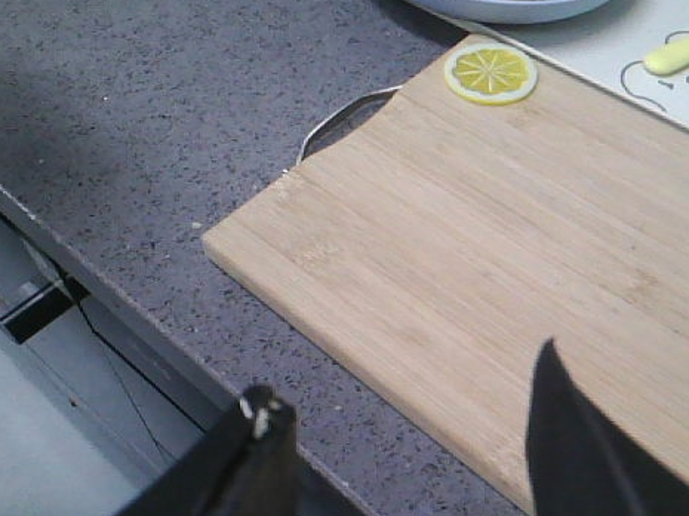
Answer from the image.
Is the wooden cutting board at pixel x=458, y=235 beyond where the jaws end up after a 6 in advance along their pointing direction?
yes
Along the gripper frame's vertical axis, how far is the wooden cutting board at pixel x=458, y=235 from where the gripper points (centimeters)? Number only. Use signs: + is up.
-6.2
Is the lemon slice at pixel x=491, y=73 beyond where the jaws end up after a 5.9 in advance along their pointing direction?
yes
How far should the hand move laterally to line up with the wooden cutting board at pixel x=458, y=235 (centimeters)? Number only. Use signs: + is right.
2.9
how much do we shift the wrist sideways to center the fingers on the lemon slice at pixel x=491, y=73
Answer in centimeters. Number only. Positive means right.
5.6
